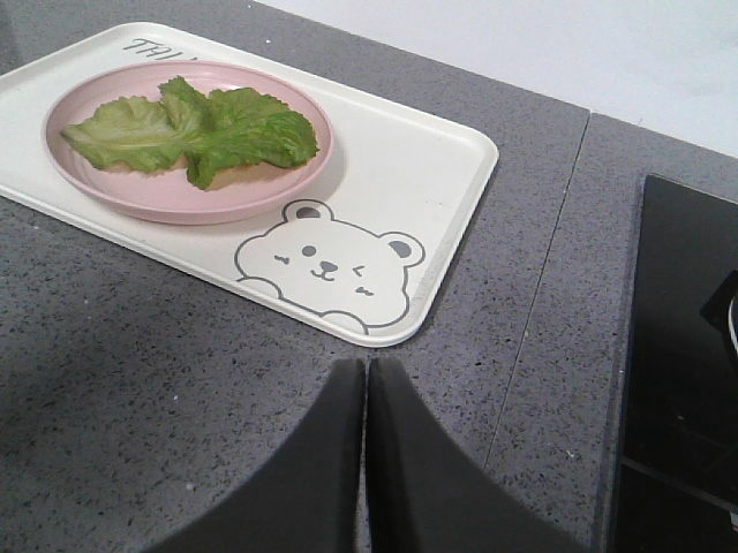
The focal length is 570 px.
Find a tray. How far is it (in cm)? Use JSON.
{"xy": [349, 258], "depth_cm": 37.8}
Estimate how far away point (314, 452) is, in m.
0.082
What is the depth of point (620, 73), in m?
0.575
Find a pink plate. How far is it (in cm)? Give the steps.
Pixel: (242, 192)
Edge pixels: (46, 142), (332, 142)
Size in pixels = 332 − 46 = 286 px
Actual size ≈ 19.2 cm
Distance from the camera = focal length × actual size ÷ size in pixels = 570 × 19.2 ÷ 286 = 38.3 cm
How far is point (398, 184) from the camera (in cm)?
45.0
